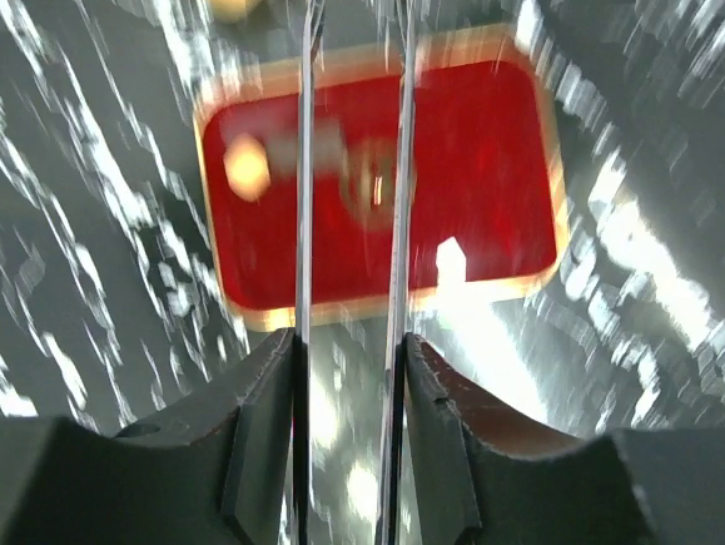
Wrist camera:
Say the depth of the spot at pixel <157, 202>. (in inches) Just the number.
14.5
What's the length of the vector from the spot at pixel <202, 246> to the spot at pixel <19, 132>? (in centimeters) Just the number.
17.2
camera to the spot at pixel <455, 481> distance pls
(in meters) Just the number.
0.073
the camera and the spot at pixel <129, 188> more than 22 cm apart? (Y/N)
Y
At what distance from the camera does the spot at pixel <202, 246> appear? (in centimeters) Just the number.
36.7
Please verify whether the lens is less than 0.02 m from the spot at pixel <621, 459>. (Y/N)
N
